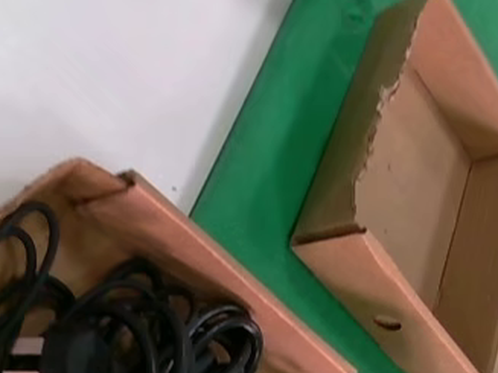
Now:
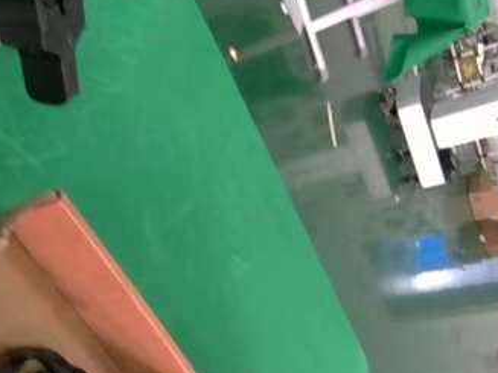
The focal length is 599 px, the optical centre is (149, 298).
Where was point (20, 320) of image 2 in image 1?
[399, 92]
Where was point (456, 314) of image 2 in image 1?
out of view
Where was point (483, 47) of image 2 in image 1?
out of view
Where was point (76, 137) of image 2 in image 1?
out of view
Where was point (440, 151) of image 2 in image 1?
out of view
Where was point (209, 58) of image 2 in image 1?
out of view
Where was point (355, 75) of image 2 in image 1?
out of view
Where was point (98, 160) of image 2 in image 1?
out of view
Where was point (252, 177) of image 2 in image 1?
out of view
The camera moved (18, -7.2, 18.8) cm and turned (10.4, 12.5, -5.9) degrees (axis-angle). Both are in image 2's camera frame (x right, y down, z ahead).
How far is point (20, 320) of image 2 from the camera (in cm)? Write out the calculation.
Same point in image 1: (399, 92)
Lens distortion: small
Corrected for the turn = (399, 92) rotated by (-10.4, -12.5, 5.9) degrees = (262, 234)
Disparity in x = 262 − 20 = 242 px
Pixels from centre = 262 − 149 = 113 px
Depth = (focal length × move right − pixels from centre × move ahead) ÷ disparity = (599 × 18 − 113 × 18.8) ÷ 242 = (10782 − 2124.4) ÷ 242 = 8657.6 ÷ 242 = 35.8 cm
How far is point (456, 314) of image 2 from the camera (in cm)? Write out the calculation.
Same point in image 1: out of view, so can't triangulate
Depth ≈ 427.3 cm
